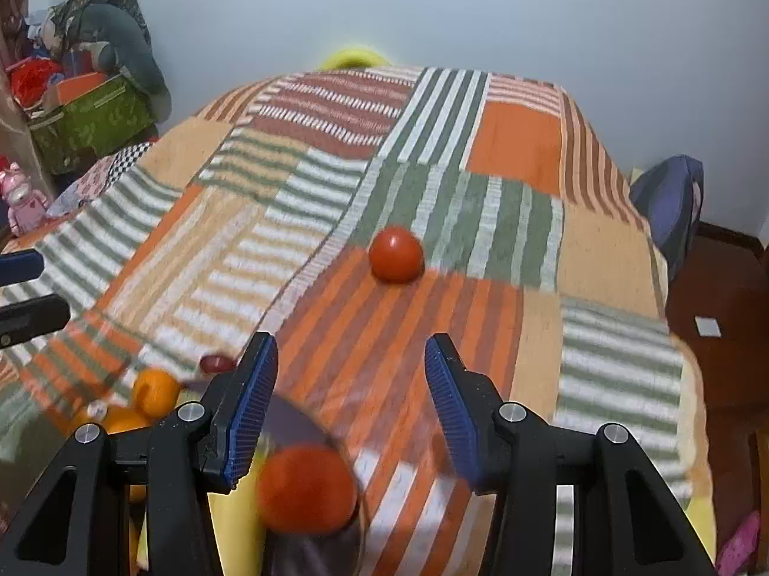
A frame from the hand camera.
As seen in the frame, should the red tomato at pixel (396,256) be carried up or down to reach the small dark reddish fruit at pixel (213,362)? down
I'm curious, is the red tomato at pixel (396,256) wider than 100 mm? no
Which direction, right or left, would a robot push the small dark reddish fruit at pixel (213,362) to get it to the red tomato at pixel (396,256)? right
